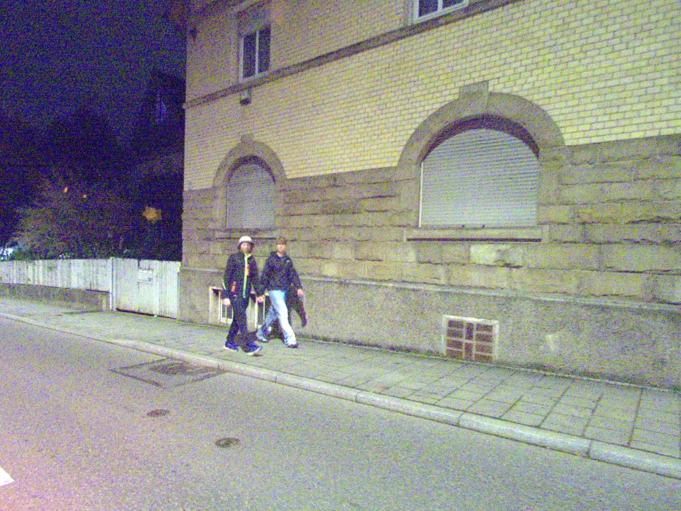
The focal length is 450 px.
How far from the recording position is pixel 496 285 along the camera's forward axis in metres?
6.09

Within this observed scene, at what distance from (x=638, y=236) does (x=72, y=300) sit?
48.4 feet

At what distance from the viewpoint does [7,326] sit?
10.4 meters

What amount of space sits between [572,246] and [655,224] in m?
0.80

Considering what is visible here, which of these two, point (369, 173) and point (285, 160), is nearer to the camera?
point (369, 173)

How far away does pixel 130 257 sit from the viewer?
48.0 ft

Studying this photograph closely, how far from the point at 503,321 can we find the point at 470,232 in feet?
4.00

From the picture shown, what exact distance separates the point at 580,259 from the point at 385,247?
264 centimetres

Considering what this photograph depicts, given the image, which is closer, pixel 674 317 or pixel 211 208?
pixel 674 317

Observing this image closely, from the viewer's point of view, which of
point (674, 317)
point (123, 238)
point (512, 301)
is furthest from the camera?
point (123, 238)

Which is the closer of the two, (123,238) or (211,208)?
(211,208)

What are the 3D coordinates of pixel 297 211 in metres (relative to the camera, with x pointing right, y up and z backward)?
(-0.81, 0.79, -8.18)

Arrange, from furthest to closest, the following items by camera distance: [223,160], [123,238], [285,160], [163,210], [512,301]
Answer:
1. [163,210]
2. [123,238]
3. [223,160]
4. [285,160]
5. [512,301]

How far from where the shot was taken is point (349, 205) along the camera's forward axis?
751 cm

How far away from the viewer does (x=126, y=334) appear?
8.71m

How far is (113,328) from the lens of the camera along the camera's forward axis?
31.6 feet

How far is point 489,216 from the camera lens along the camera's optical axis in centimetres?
639

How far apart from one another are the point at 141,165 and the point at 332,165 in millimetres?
35466

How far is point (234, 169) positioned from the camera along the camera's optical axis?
31.2 feet

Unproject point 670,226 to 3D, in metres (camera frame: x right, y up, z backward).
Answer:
(3.48, 0.30, -5.07)

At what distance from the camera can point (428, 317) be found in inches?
260

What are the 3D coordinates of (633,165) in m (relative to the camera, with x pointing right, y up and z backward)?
(3.24, 0.98, -5.27)

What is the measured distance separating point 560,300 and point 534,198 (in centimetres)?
132
